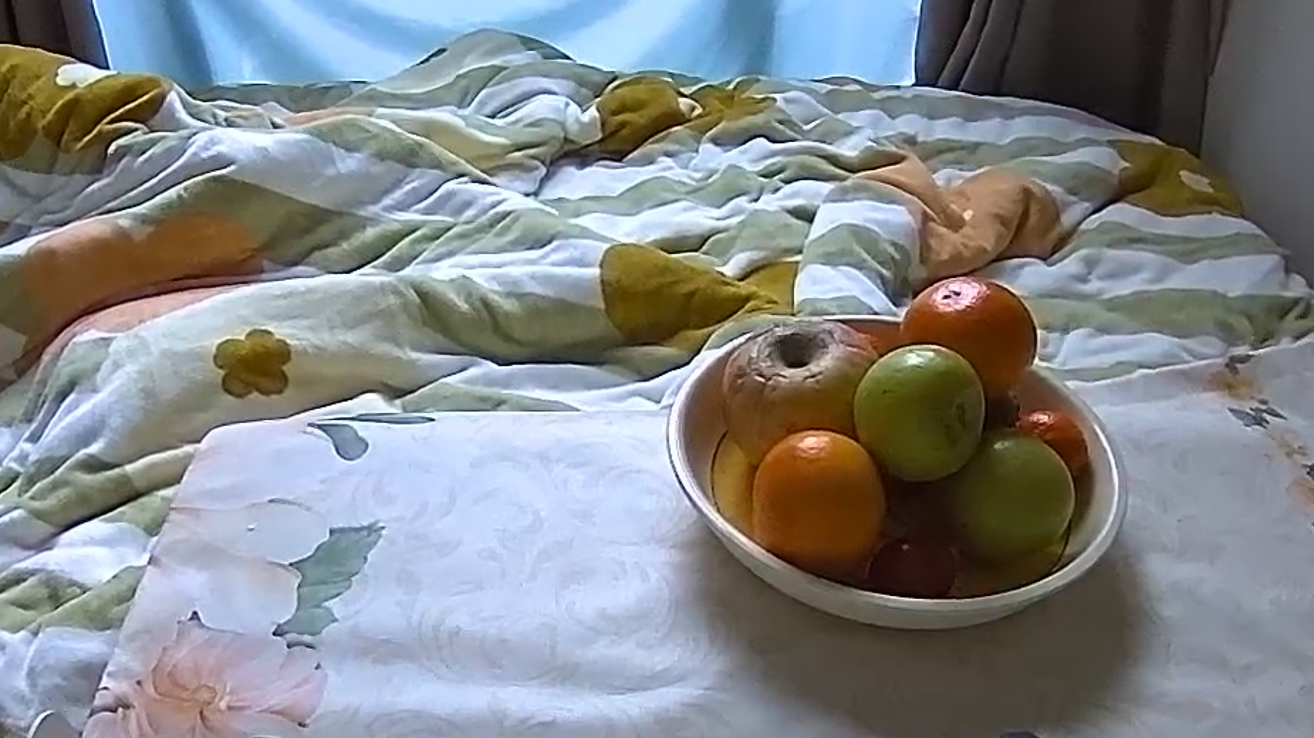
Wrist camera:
<question>The green apple located at 918,408 — how wide is it in reality in mm? A rough figure will do. Tell me briefly.</question>
<answer>50 mm</answer>
<question>Which is further off, the green apple located at 918,408 or the white bowl? Tell me briefly.</question>
<answer>Looks like the white bowl.</answer>
<question>Calculate the distance from the green apple located at 918,408 to the white bowl located at 696,415. I need it in mm. A rough figure will do. Tell me briefly.</question>
<answer>About 110 mm apart.</answer>
